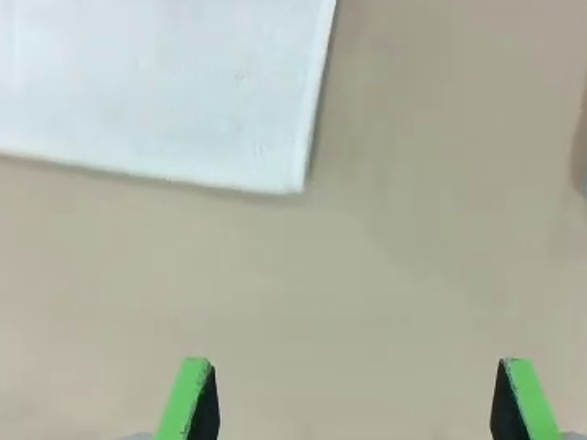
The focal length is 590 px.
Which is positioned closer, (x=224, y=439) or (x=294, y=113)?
(x=294, y=113)

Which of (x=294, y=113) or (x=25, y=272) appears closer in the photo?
(x=294, y=113)

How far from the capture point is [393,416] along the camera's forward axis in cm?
36.8

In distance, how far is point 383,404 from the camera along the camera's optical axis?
1.200 feet

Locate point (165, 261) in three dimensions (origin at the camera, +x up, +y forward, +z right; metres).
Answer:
(-0.025, 0.347, -0.077)

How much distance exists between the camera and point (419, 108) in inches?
12.34

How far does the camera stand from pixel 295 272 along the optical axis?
0.34 meters

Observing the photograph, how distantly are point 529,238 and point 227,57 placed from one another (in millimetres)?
202

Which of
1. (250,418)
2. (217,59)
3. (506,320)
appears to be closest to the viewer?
(217,59)

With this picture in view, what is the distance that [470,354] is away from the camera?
352 mm

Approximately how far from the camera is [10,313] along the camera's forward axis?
366mm

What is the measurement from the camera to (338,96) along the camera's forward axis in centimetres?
31.4

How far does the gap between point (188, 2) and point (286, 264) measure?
0.521 feet

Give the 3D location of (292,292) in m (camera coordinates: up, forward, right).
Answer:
(-0.043, 0.347, -0.001)

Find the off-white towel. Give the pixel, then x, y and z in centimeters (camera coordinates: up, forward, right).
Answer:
(83,17), at (11.5, 30.8, -12.0)

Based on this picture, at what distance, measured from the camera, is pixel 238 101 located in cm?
31.8

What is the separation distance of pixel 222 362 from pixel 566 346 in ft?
0.73

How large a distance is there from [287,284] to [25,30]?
0.716ft
